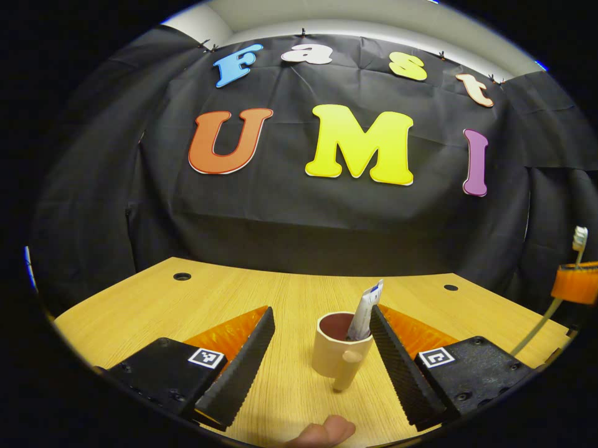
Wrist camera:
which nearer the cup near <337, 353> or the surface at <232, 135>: the cup near <337, 353>
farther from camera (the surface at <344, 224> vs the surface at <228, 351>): the surface at <344, 224>
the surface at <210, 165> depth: 56.4 centimetres
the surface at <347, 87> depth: 52.8 centimetres
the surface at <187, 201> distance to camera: 56.4 centimetres
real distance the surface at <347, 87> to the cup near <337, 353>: 80.2 centimetres
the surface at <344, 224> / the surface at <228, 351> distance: 50.3 centimetres
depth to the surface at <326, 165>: 54.5 centimetres
